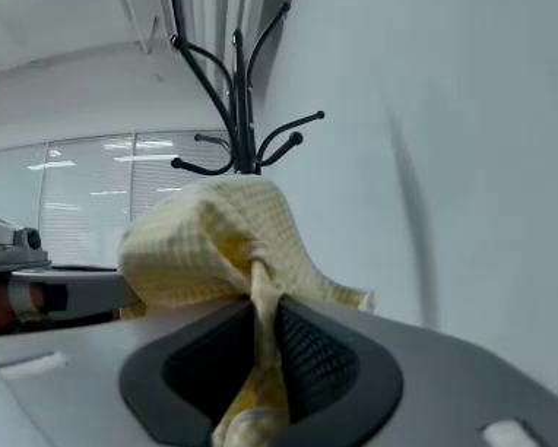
I want to know how far pixel <190, 152> is from the camera.
Options: 12.7 ft | 6.8 ft
6.8 ft
Tell which is farther away: pixel <85, 227> or pixel <345, 184>.
Options: pixel <345, 184> | pixel <85, 227>
pixel <85, 227>
How far does pixel <190, 152> sit from pixel <85, 227>?
Options: 4.4 ft | 2.2 ft
4.4 ft
how far pixel <91, 53> from pixel <146, 114>
Options: 3.3 ft | 4.8 ft
4.8 ft
How much extra distance from the camera does pixel <91, 53> have compared with pixel <345, 253>?
Options: 6.1 ft | 3.0 ft | 4.3 ft | 8.8 ft
3.0 ft
From where this photo was taken, how far away is pixel <146, 114>?
Options: 6.5 ft | 9.5 ft
6.5 ft
Range to pixel <354, 206>?
Options: 1.6 ft | 2.6 ft
2.6 ft
